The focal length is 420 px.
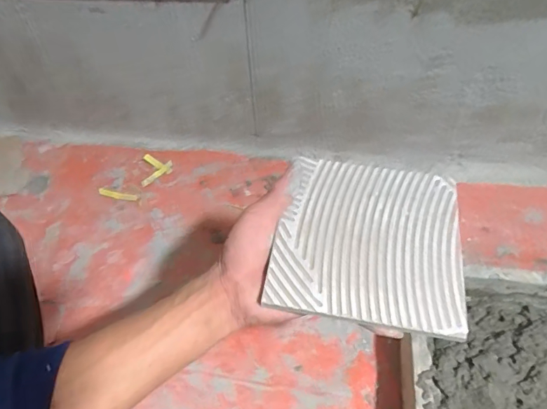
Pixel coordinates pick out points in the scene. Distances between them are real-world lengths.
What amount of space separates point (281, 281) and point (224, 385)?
0.352 meters

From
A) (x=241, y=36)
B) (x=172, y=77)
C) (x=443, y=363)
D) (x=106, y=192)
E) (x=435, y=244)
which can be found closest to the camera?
(x=435, y=244)

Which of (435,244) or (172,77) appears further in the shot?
(172,77)

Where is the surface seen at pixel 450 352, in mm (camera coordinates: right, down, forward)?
(230, 193, 551)

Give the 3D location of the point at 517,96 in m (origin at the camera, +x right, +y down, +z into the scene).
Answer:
(0.381, -0.169, 0.660)

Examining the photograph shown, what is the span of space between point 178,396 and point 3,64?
64.7 centimetres

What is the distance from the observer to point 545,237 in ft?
2.357

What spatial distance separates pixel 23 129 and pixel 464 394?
3.020ft

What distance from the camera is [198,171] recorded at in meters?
0.820

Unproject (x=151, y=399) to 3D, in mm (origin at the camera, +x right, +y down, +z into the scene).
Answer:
(-171, 273, 593)

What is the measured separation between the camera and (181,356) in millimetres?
317

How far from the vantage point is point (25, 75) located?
76.8 cm

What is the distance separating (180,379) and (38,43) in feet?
1.896

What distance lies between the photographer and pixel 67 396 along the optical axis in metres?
0.283

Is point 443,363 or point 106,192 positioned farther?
point 106,192

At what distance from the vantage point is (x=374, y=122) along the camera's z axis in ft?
2.389

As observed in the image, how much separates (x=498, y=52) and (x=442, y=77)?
3.08 inches

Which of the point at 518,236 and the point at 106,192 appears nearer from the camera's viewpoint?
the point at 518,236

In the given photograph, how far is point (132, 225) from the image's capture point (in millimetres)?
747

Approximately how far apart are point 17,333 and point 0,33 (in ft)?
1.952

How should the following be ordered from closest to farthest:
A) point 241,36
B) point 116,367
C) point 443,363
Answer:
point 116,367, point 443,363, point 241,36

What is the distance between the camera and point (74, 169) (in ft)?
2.681

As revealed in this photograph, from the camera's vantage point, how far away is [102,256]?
2.329 feet
